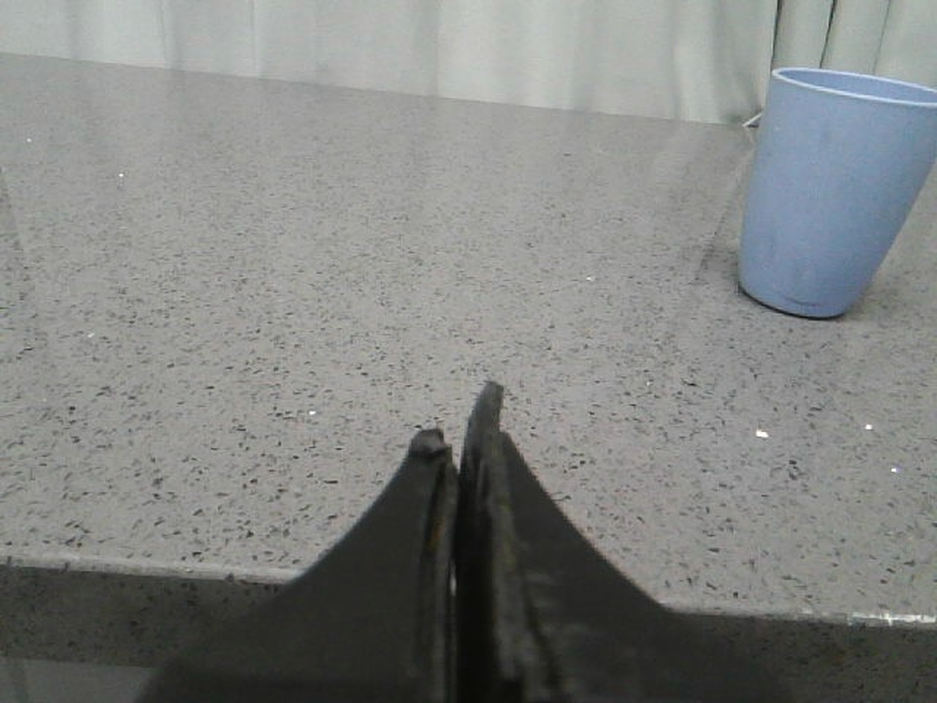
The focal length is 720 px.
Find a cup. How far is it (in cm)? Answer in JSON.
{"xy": [833, 188], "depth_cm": 31.3}
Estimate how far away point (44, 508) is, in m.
0.197
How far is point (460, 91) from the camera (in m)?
0.760
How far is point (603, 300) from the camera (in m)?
0.349
